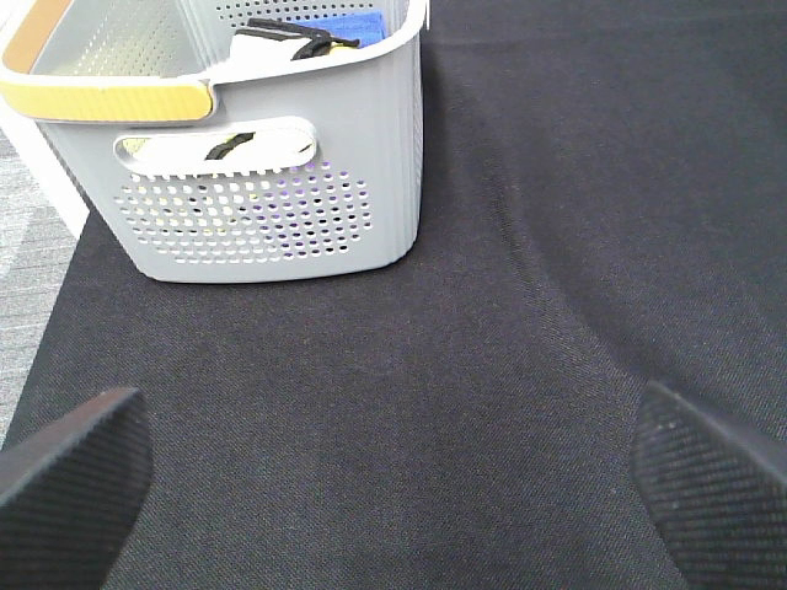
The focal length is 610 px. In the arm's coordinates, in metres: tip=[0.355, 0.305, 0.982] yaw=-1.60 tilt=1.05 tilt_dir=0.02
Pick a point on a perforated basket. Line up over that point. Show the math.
Perforated basket: at (258, 186)
Spot straight below the gripper: below the picture
Offset right in the picture ~ -0.085 m
Offset up in the picture ~ 0.211 m
Picture right, in the arm's axes = (cos(yaw), sin(yaw)) = (cos(-1.60), sin(-1.60)) = (-0.029, -1.000)
Picture up, in the arm's axes = (-sin(yaw), cos(yaw)) = (1.000, -0.029)
Move = offset right * picture right + offset up * picture up = -0.085 * (-0.029, -1.000) + 0.211 * (1.000, -0.029) = (0.213, 0.079) m
Goal = tip + move = (0.355, 0.305) + (0.213, 0.079) = (0.568, 0.384) m
Length of the move = sqrt(0.213**2 + 0.079**2) = 0.227 m
Lined up before the move (within 0.02 m)? 0.227 >= 0.02, so no
